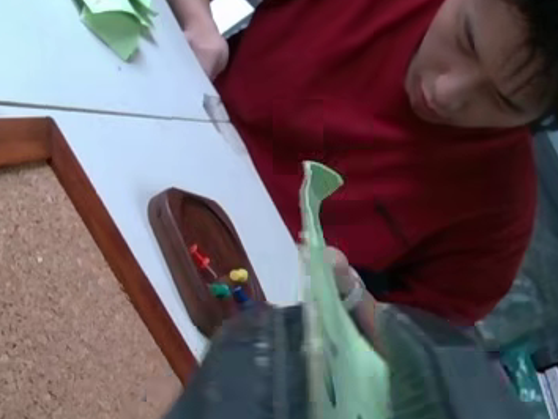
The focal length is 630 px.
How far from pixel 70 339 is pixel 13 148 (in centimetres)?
7.6

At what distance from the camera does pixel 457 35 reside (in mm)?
642

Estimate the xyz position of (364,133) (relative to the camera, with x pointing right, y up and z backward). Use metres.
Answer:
(0.103, 0.091, -0.766)

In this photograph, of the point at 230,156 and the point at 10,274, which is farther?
the point at 230,156

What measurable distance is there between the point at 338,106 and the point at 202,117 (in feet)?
0.613

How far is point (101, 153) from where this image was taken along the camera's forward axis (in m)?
0.352

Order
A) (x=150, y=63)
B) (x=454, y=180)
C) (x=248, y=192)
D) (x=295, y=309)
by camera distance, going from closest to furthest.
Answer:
(x=295, y=309)
(x=150, y=63)
(x=248, y=192)
(x=454, y=180)

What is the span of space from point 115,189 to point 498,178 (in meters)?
0.591

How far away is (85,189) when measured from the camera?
0.262 metres

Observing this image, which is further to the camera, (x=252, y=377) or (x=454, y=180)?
(x=454, y=180)

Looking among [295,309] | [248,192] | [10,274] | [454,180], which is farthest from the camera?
[454,180]

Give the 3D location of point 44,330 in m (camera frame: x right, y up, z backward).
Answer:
(-0.075, -0.039, -0.196)

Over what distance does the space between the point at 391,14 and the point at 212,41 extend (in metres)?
0.216

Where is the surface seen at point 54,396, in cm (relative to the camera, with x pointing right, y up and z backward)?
(-6.8, -5.7, -18.3)

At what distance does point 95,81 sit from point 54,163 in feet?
0.526

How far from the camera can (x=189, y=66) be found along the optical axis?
2.376ft

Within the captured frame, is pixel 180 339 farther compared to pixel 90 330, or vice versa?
pixel 180 339

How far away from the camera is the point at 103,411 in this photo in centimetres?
20.0

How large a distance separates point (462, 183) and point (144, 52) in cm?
44.4

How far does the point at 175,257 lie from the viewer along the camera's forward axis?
13.10 inches

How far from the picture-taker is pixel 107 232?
25.9 cm

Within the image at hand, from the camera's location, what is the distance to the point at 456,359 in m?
0.074

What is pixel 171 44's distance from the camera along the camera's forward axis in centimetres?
70.3
